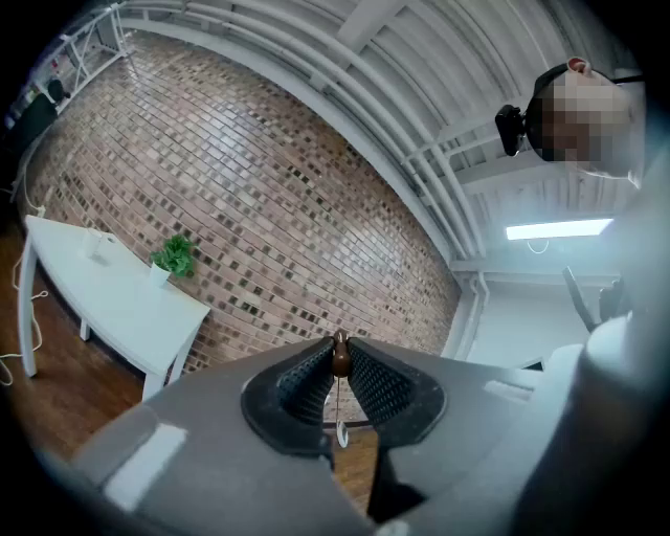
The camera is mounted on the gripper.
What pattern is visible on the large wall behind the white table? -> The wall displays a pattern of rectangular bricks in varied light and dark tones.
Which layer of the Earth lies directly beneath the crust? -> The mantle lies directly beneath the Earth's crust.
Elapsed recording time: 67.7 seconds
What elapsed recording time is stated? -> The stated elapsed recording time is 67.7 seconds.
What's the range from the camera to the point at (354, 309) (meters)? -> 1.23
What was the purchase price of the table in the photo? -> The purchase price of the table cannot be determined from the photo.
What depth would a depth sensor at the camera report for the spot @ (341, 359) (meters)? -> 0.10
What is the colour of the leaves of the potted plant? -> Bright green
